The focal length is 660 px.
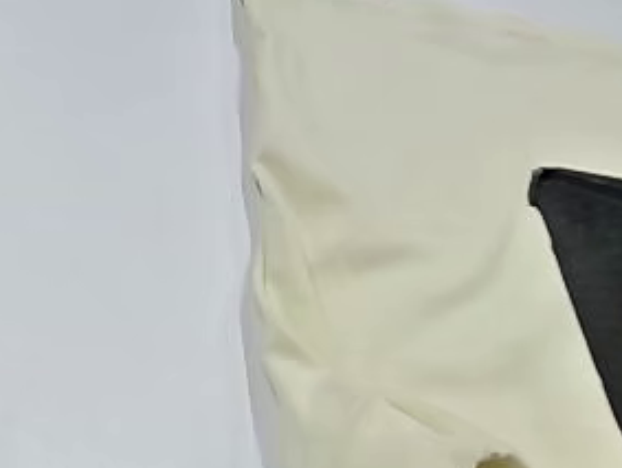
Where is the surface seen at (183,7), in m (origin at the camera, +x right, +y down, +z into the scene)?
(-0.066, -0.117, 0.330)

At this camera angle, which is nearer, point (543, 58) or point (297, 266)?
point (297, 266)

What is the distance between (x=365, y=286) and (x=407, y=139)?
0.306 feet

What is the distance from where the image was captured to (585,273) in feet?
0.300

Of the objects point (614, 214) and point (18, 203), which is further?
point (18, 203)

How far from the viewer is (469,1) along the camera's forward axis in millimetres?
415

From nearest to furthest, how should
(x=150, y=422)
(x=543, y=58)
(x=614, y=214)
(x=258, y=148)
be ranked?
1. (x=614, y=214)
2. (x=150, y=422)
3. (x=258, y=148)
4. (x=543, y=58)

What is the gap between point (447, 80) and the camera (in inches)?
14.03

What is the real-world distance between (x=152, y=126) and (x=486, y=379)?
164 millimetres

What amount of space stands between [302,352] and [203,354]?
0.033m

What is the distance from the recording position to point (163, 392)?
0.211 metres

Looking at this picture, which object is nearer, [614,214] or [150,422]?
[614,214]

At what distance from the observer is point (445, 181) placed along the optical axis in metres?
0.306

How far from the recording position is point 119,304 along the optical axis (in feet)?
0.734

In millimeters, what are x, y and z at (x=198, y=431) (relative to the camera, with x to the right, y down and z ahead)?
(-35, 60, 207)

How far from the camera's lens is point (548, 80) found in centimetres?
38.5

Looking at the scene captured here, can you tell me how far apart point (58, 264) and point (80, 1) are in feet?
0.506

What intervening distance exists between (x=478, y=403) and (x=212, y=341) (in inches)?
3.63

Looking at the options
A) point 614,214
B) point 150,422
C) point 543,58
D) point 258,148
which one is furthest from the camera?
point 543,58

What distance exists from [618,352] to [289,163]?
0.210m

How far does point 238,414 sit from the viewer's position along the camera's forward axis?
0.703ft

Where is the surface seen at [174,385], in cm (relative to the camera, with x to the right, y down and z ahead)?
(-4.4, 4.8, 21.3)

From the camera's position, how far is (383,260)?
26.5 centimetres
